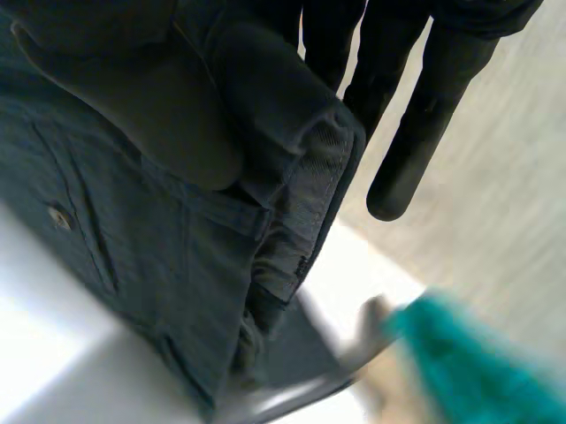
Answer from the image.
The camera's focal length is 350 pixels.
What is the true 3D distance from the point at (332, 313) to the point at (459, 268)? Report lengths in metres. Leave out the unit.
=> 0.390
Can you measure the point at (57, 400) to the point at (394, 115)? Report lengths in metres. Leave out the unit.
=> 0.639
How far away from the viewer does the point at (332, 313) sit? Report lengths in metres. Leave out the unit.
=> 0.431
I want the one farther from the camera, the point at (394, 115) or the point at (387, 379).
=> point at (394, 115)
